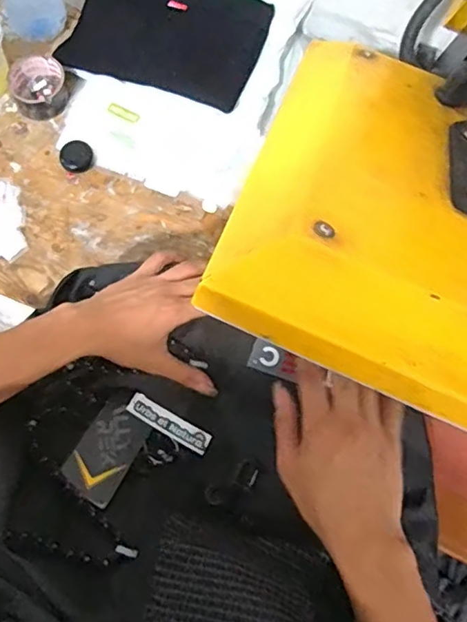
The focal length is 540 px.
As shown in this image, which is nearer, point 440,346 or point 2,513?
point 440,346

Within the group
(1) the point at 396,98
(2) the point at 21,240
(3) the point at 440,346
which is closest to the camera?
(3) the point at 440,346

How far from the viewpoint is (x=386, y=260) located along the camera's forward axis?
1.068 ft

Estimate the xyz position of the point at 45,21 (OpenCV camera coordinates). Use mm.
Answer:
(-288, -445, 766)

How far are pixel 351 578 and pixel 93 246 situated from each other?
1.599ft

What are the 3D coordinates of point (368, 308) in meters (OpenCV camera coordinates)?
(0.073, -0.003, 0.313)

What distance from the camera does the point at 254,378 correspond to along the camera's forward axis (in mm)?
547

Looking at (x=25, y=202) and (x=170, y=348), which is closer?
(x=170, y=348)

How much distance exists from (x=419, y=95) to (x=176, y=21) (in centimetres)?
47.6

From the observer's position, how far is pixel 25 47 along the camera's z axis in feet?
2.57

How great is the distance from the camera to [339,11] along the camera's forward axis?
73.5cm

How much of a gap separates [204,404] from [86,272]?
0.598 ft

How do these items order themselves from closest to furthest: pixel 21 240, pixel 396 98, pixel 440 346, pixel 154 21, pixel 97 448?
pixel 440 346 < pixel 396 98 < pixel 97 448 < pixel 21 240 < pixel 154 21

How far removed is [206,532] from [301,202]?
31.2 centimetres

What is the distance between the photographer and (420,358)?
313 mm

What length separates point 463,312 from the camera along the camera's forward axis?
32.0 cm

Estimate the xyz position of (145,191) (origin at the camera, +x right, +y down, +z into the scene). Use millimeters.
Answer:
(-125, -170, 744)

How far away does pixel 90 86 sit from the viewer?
29.34 inches

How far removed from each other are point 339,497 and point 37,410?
0.28 meters

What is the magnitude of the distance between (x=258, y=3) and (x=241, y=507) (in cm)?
66.7

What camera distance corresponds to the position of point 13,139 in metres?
0.74

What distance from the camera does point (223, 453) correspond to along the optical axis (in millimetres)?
539

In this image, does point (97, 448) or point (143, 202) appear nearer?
point (97, 448)
